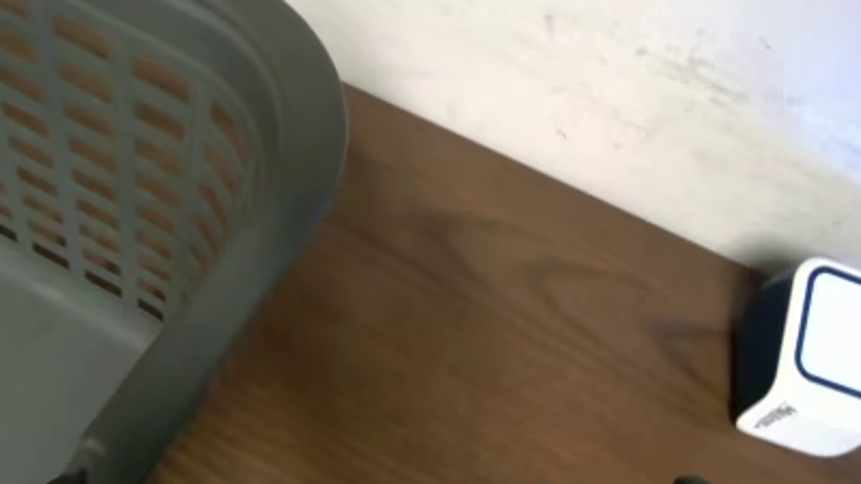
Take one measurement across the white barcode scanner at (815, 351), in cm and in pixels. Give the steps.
Real size ≈ 14.0 cm
Opposite edges: (802, 451), (828, 261)
Apparent size = sqrt((828 - 802)^2 + (451 - 261)^2) = 192 px
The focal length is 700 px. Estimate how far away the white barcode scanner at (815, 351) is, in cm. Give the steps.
Depth = focal length * real size / apparent size = 700 * 14.0 / 192 = 51.0 cm
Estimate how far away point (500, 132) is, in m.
0.59
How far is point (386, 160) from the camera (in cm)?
56.8
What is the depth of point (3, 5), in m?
0.27
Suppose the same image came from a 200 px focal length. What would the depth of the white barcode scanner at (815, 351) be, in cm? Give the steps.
Depth = focal length * real size / apparent size = 200 * 14.0 / 192 = 14.6 cm
